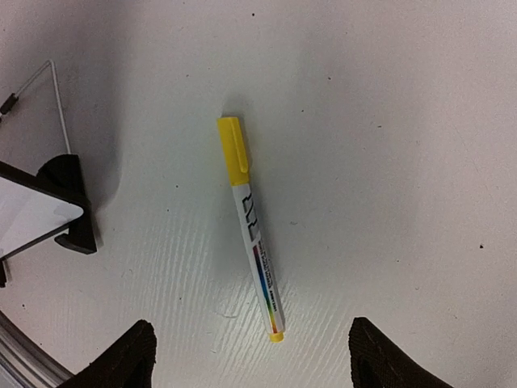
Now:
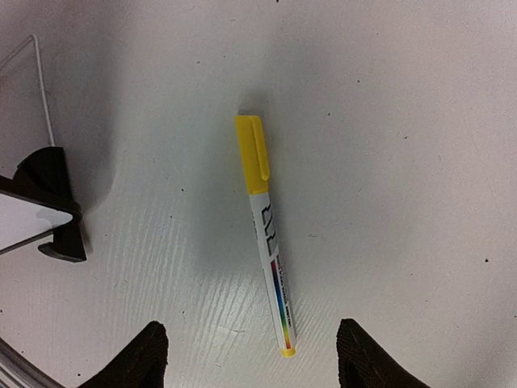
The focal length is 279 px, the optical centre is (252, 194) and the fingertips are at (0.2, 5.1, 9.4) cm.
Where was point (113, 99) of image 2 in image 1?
[119, 111]
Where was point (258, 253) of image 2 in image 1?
[243, 240]
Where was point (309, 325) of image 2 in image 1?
[296, 311]
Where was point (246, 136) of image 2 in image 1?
[227, 135]
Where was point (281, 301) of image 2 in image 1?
[265, 285]
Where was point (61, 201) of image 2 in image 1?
[73, 195]
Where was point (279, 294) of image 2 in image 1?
[262, 278]
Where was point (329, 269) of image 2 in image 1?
[311, 255]
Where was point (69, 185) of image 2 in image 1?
[83, 188]
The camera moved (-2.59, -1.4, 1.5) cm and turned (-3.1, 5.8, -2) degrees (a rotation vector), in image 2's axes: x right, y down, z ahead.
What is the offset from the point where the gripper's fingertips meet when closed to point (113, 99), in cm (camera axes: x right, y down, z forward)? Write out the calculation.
Same point in image 1: (119, 111)
Lens distortion: large, but it mostly cancels out here
With the camera's turn undone = (119, 111) rotated by (3.1, -5.8, 2) degrees = (83, 84)
Disparity in x = 83 - 113 = -30 px
Pixels from centre = 83 - 252 = -169 px
Depth = (focal length × move right - pixels from centre × move ahead) / disparity = (279 × (-2.59) - (-169) × 1.5) / (-30) = (-722.61 - (-253.5)) / (-30) = -469.11 / (-30) = 15.6 cm
Right of the camera ≈ -8.9 cm
Down from the camera ≈ -6.1 cm
Offset = (right, down, depth) - fingertips = (-8.9, -6.1, 15.6) - (0.2, 5.1, 9.4) = (-9.1, -11.2, 6.2) cm
Is that point where the fingertips would close? no
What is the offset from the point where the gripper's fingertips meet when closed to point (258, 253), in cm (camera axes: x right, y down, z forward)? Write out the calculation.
Same point in image 1: (243, 240)
Lens distortion: small
With the camera's turn undone = (243, 240) rotated by (3.1, -5.8, 2) degrees = (213, 224)
Disparity in x = 213 - 258 = -45 px
Pixels from centre = 213 - 252 = -39 px
Depth = (focal length × move right - pixels from centre × move ahead) / disparity = (279 × (-2.59) - (-39) × 1.5) / (-45) = (-722.61 - (-58.5)) / (-45) = -664.11 / (-45) = 14.8 cm
Right of the camera = (x - centre x) × depth / focal length = (258 - 252) × 14.8 / 279 = 0.3 cm
Down from the camera = (y - centre y) × depth / focal length = (253 - 194) × 14.8 / 279 = 3.1 cm
Offset = (right, down, depth) - fingertips = (0.3, 3.1, 14.8) - (0.2, 5.1, 9.4) = (0.1, -2.0, 5.4) cm
Is that point where the fingertips would close? no
